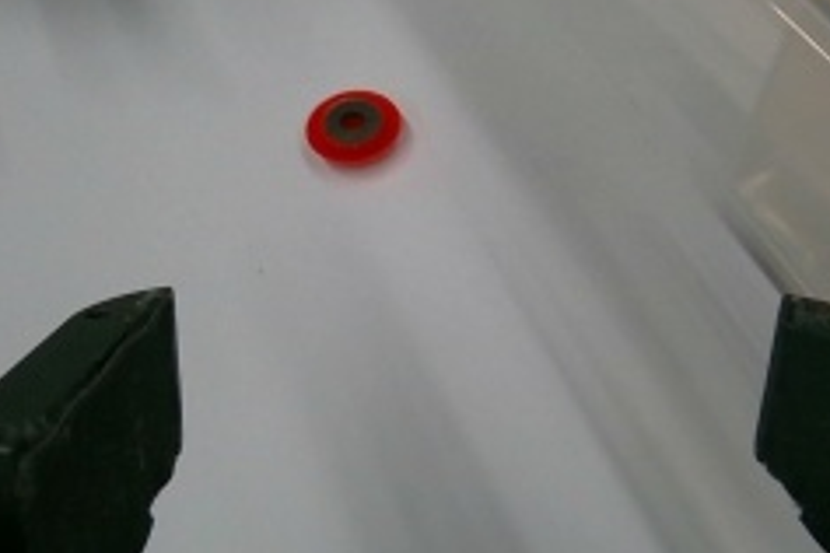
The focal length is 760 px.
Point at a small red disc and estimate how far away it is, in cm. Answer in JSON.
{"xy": [355, 117], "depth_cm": 23.9}
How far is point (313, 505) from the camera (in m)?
0.182
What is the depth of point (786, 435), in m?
0.092
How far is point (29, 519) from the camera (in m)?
0.061
